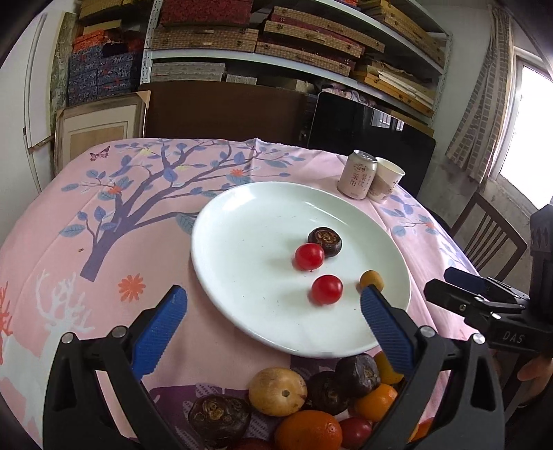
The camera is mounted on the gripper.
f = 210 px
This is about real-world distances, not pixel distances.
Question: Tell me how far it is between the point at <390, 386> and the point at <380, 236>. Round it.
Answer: 21 centimeters.

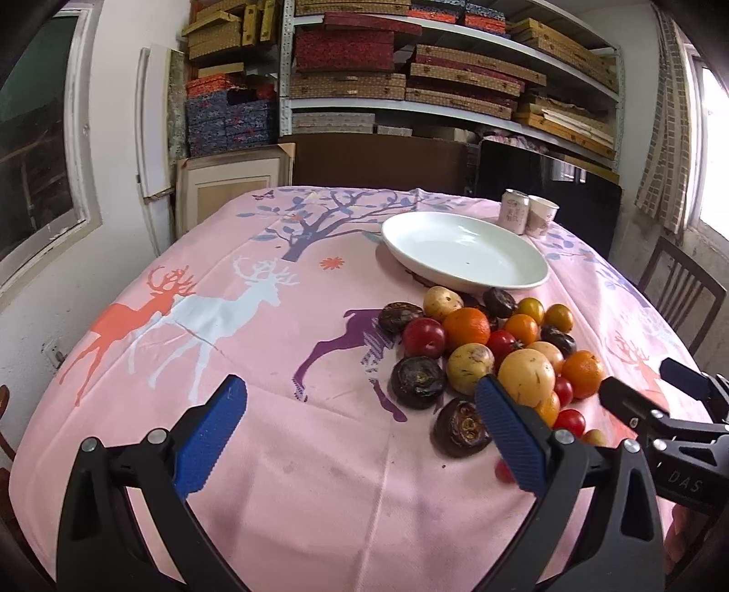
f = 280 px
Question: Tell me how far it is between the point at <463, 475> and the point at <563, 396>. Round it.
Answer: 11 centimeters.

